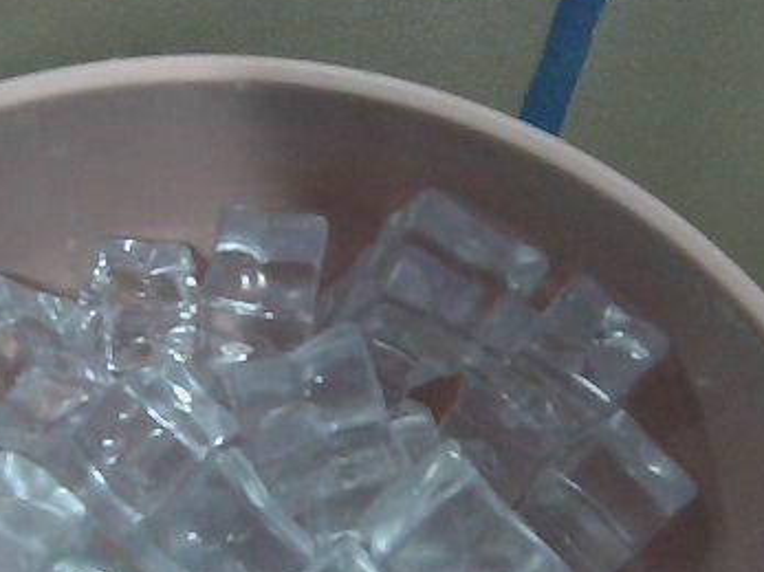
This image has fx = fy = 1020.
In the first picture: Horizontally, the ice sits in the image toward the left.
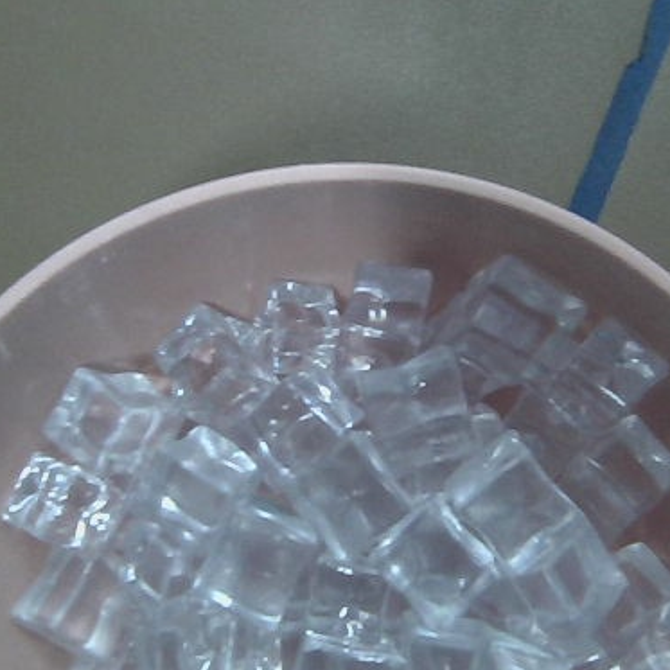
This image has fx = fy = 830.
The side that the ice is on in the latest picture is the left.
